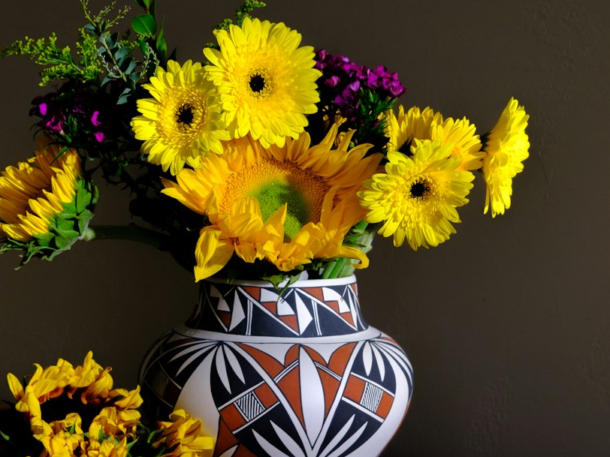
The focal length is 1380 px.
[INFO] 3D dist the flower arrangement at (240, 148) to the white pottery vase at (282, 392): 0.209 m
[INFO] the vase neck at (279, 309) depth estimate: 1.199 m
[INFO] depth at the white pottery vase at (282, 392): 1.164 m
[INFO] camera depth of the flower arrangement at (240, 148): 1.176 m
[INFO] range to the sunflower at (276, 201): 1.180 m
